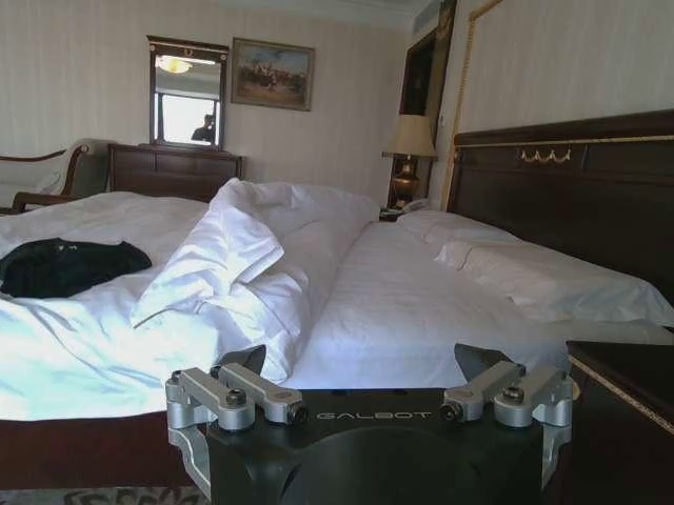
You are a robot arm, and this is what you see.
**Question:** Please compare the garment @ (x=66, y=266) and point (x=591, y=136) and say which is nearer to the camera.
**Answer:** the garment @ (x=66, y=266)

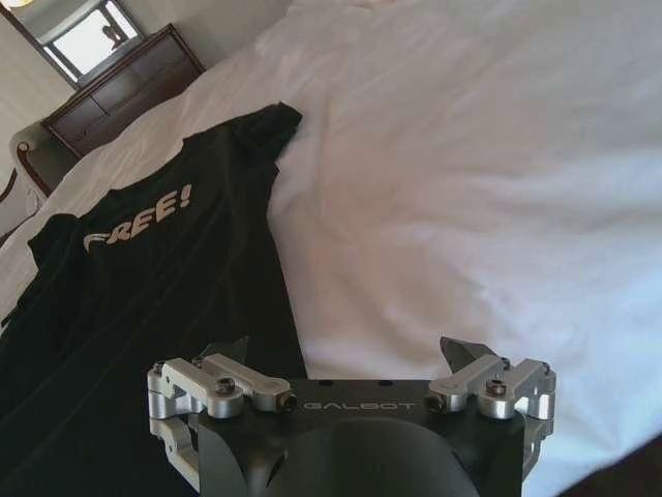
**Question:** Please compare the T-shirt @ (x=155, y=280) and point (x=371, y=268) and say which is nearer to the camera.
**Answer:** point (x=371, y=268)

